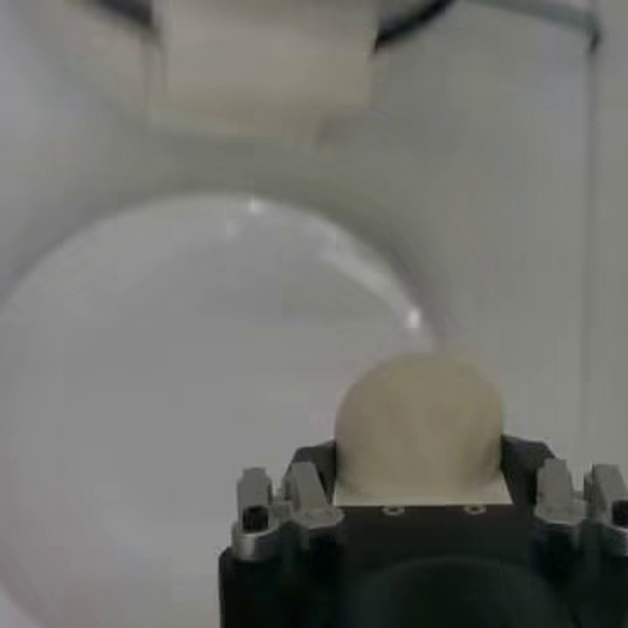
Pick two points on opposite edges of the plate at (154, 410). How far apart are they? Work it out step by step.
Real size ≈ 30.6 cm
Edge pixels: (13, 595), (302, 210)
Size in pixels = √((302 − 13)² + (595 − 210)²) = 481 px
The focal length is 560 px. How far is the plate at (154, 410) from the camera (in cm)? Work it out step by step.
Depth = focal length × real size ÷ size in pixels = 560 × 30.6 ÷ 481 = 35.6 cm
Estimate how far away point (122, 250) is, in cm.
36.0
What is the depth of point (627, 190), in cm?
54.0
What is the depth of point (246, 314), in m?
0.404
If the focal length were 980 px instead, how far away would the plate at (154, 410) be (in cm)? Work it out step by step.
Depth = focal length × real size ÷ size in pixels = 980 × 30.6 ÷ 481 = 62.3 cm
